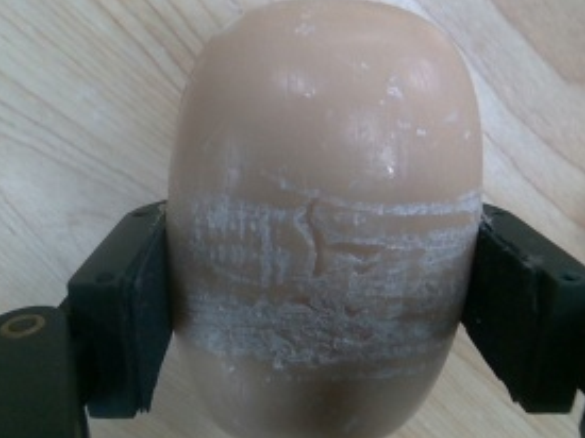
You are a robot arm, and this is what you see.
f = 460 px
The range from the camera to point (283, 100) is 6 cm.
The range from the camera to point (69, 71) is 11 cm.
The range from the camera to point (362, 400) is 8 cm.
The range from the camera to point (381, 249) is 7 cm.
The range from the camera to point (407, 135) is 7 cm.
